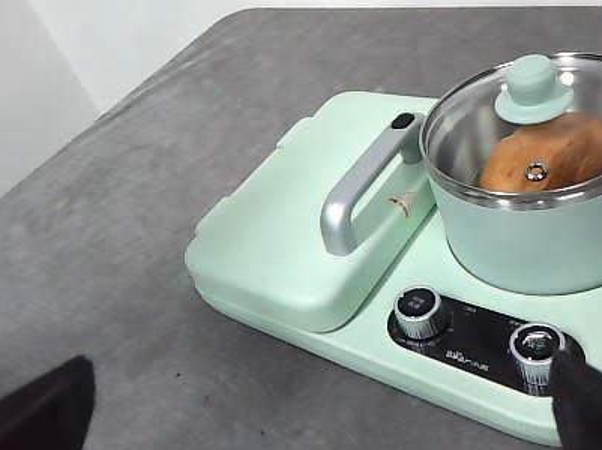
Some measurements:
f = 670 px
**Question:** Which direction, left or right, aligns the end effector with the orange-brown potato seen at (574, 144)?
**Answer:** right

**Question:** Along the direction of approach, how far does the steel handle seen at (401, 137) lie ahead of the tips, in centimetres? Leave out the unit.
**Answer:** 40.1

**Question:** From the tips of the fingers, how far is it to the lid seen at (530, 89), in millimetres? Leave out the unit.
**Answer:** 343

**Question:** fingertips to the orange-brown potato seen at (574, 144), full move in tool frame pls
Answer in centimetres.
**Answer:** right 16.3 / down 4.5 / forward 32.0

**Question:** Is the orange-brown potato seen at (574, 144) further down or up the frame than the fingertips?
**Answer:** up

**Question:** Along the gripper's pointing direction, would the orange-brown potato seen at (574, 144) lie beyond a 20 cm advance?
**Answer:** yes

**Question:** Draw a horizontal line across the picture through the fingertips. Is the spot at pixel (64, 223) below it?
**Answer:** no

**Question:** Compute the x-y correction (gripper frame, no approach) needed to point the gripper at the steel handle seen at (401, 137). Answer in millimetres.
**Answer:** right 62 / down 61

